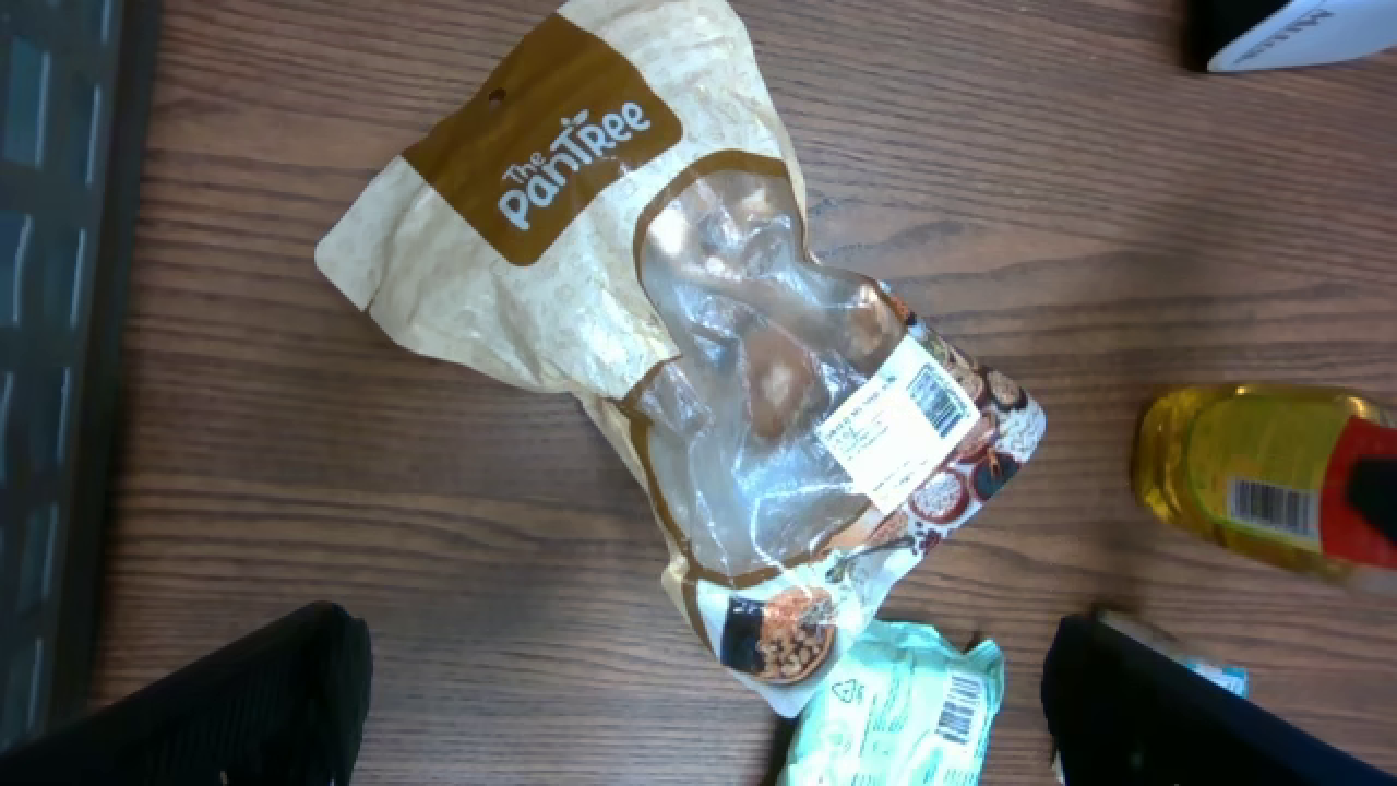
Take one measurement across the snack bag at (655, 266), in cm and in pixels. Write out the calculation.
Physical size ≈ 21.0 cm
Edges: (479, 94), (938, 543)
Apparent size = √((938 − 479)² + (543 − 94)²) = 642 px
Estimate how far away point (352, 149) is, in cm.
23.4
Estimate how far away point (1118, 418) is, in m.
0.291
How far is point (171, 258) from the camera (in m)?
0.226
